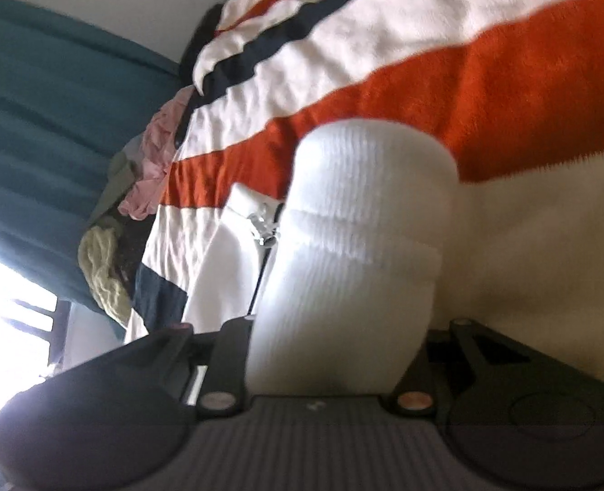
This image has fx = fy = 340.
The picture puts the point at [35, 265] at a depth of one hundred twenty-seven centimetres.
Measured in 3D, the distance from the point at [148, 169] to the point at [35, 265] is eighty centimetres.
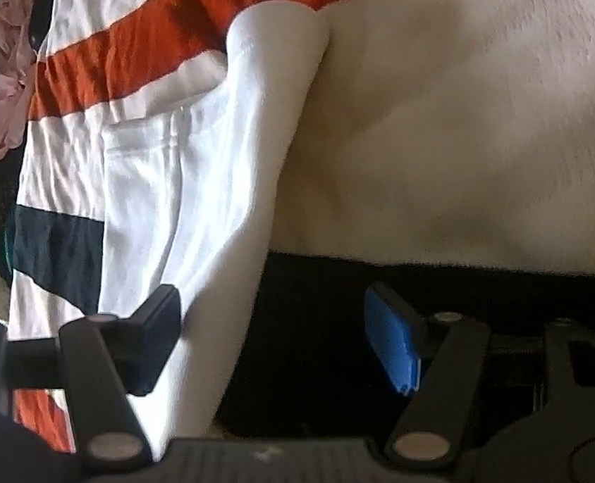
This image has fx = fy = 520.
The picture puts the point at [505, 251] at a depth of fourteen centimetres.
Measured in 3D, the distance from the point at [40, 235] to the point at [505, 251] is fifty-six centimetres.
